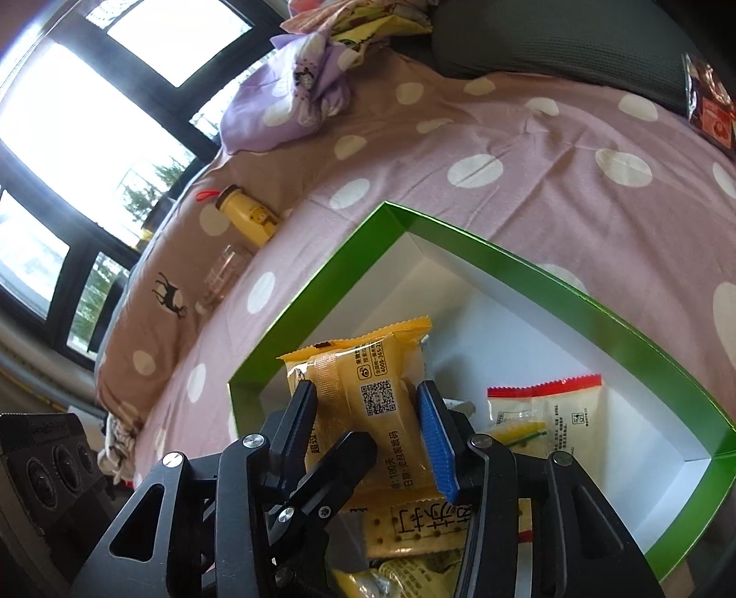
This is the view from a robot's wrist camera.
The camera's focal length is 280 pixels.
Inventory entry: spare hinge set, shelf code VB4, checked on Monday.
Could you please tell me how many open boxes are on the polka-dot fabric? One open box
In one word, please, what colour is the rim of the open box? Green
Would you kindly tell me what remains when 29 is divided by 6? A remainder of 5
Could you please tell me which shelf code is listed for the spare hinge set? Shelf code VB4
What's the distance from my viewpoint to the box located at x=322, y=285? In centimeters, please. 21.6 cm.
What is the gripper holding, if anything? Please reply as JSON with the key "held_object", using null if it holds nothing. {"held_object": "yellow snack packet"}
